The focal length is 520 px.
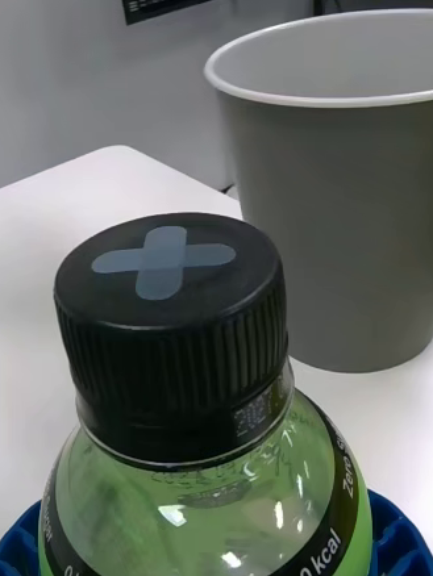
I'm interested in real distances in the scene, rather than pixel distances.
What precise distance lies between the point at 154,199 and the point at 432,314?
0.427 metres

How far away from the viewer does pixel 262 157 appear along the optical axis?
0.330 meters

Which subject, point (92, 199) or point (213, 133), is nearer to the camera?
point (92, 199)

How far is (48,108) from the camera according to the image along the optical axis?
1.650 metres

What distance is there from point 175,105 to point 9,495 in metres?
1.771

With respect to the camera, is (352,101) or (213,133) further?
(213,133)

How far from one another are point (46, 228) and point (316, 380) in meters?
0.439

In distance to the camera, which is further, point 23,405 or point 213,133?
point 213,133

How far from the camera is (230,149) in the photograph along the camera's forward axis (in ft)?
1.204

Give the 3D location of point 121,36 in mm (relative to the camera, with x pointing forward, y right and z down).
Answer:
(1707, -303, -806)

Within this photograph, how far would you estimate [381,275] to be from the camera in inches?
14.03

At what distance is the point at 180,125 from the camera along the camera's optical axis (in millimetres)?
1990

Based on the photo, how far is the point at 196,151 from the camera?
2.098m

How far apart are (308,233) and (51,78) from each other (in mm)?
1519

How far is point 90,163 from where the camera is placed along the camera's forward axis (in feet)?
2.782

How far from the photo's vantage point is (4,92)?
1552 millimetres

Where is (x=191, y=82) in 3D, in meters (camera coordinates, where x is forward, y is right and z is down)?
(1.942, -0.091, -0.751)

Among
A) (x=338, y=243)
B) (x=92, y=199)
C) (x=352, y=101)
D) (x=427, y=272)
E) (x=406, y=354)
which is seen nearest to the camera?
(x=352, y=101)

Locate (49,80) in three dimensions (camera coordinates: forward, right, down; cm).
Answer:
(161.9, -51.1, -63.2)

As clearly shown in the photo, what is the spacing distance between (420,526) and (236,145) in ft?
0.901

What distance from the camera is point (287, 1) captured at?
81.00 inches

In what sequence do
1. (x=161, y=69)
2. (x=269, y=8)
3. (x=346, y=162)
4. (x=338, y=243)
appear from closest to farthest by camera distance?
(x=346, y=162) → (x=338, y=243) → (x=161, y=69) → (x=269, y=8)

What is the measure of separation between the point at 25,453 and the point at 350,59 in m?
0.419
